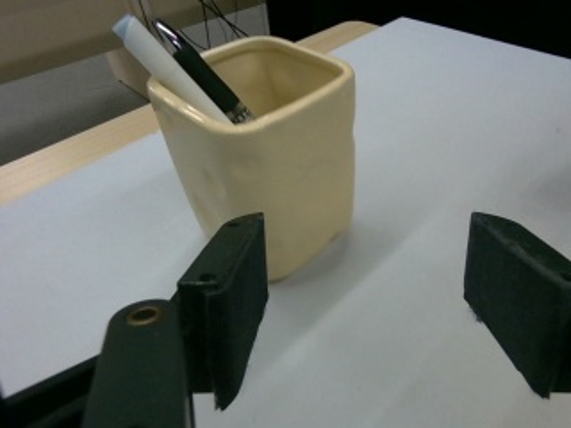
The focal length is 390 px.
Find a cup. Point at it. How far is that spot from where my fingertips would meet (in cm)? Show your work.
Where the fingertips would meet: pixel (368, 239), depth ≈ 11.4 cm
Cup: pixel (270, 161), depth ≈ 16.8 cm
Ahead = object depth - fingertip depth = 16.8 - 11.4 = 5.4 cm
Right of the fingertips ≈ -3.8 cm
Down from the fingertips ≈ -3.0 cm
Distance = √(ahead² + right² + down²) = √(5.4² + (-3.8)² + (-3.0)²) = 7.3 cm
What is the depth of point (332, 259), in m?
0.25
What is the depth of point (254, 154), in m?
0.16
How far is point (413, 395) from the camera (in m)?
0.19
